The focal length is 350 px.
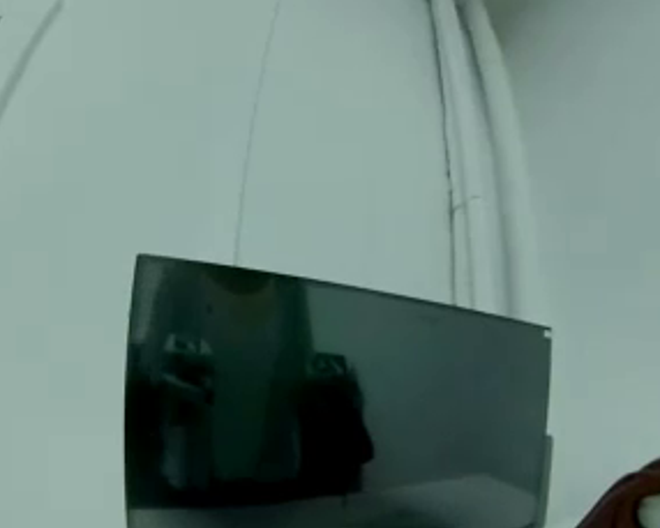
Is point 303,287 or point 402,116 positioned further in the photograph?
point 402,116

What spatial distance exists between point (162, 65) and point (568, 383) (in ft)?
4.10

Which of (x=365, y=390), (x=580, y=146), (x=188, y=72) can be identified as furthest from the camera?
(x=580, y=146)

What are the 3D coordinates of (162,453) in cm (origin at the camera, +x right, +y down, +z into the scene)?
(-15.6, 16.4, 26.8)

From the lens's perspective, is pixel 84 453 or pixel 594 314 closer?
pixel 84 453

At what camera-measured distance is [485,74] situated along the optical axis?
3.854ft

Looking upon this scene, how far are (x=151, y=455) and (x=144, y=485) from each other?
30 mm

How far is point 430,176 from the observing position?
917 millimetres

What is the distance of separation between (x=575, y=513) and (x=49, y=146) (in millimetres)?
1454

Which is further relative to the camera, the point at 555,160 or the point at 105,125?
the point at 555,160

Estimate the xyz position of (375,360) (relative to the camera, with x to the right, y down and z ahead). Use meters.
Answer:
(0.051, 0.107, 0.378)

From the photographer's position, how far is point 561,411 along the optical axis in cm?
81.0

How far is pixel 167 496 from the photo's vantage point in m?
0.26

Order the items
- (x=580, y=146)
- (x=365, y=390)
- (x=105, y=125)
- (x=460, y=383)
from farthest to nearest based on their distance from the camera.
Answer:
(x=580, y=146)
(x=105, y=125)
(x=460, y=383)
(x=365, y=390)

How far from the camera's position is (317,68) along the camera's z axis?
852 millimetres

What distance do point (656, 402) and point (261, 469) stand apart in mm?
932

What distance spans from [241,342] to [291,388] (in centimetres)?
6.9

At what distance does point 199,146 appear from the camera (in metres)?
0.65

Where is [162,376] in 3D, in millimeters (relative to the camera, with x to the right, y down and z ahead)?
(-154, 96, 288)

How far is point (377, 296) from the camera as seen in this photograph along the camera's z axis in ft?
1.31

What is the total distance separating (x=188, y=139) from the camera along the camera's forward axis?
64.2 centimetres

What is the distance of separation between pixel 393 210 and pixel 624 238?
2.151 ft

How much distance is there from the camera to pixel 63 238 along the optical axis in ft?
1.62
